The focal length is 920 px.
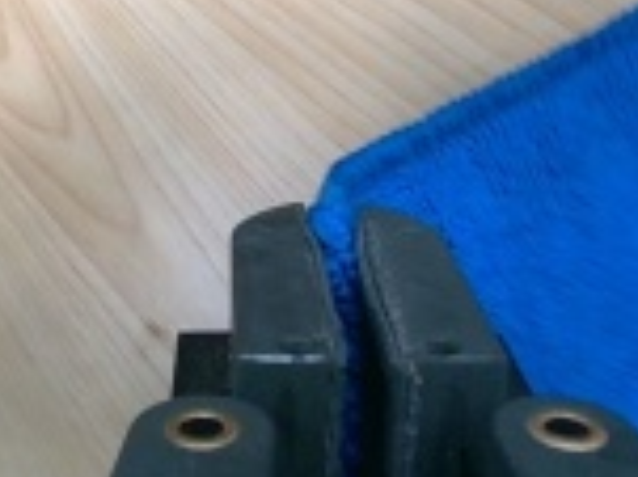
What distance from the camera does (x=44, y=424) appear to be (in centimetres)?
18.4

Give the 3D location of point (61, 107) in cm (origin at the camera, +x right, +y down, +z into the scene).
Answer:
(-6.9, -3.5, 24.1)

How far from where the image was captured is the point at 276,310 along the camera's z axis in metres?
0.084

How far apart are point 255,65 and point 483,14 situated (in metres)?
0.066

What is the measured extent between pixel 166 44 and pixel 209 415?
200 mm

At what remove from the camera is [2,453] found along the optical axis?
180 mm

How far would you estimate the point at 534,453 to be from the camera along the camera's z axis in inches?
2.67

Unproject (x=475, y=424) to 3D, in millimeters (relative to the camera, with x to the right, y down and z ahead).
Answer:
(13, 15, 78)

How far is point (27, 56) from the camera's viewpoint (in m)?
0.254

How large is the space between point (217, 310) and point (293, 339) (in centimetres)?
12.3

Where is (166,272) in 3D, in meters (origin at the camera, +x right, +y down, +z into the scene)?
(-0.035, 0.008, 0.207)

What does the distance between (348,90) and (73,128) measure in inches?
2.86

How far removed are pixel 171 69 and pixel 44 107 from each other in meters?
0.036

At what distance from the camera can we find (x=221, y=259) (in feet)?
0.685

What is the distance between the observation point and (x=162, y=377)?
19.0 centimetres

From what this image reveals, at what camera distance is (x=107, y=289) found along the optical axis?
0.204 m

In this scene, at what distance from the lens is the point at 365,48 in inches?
9.95
